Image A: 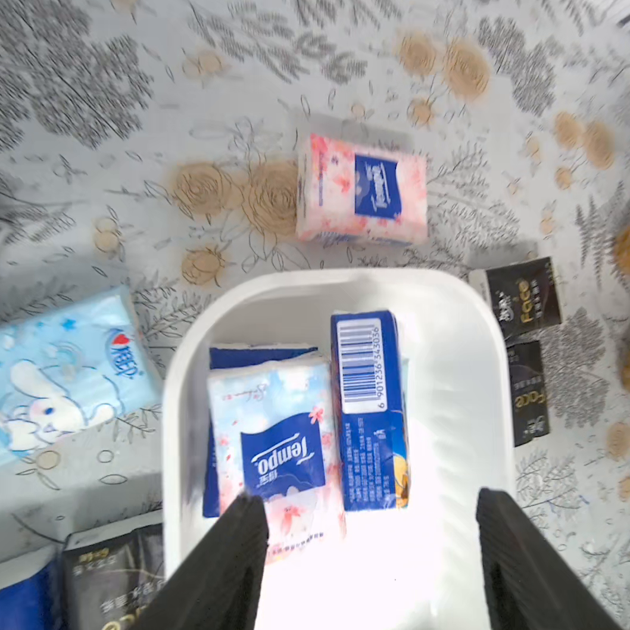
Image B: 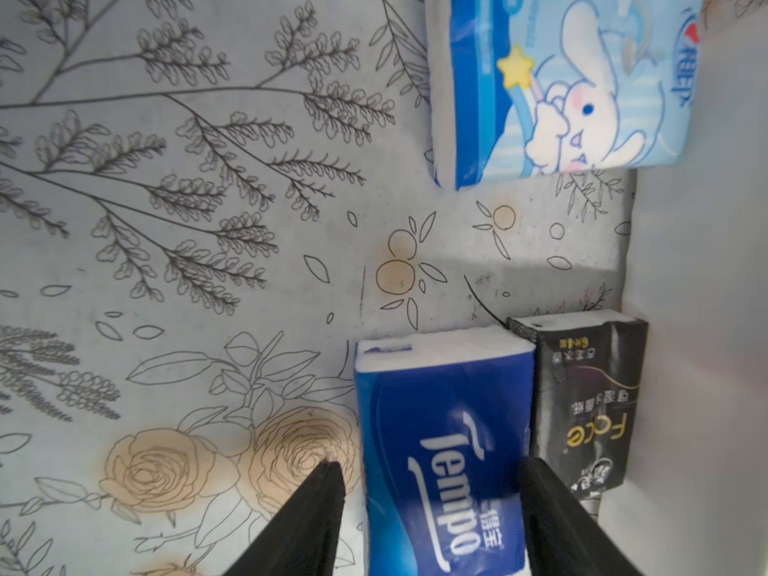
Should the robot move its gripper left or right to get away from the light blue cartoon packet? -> Left
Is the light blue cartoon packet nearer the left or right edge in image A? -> Left
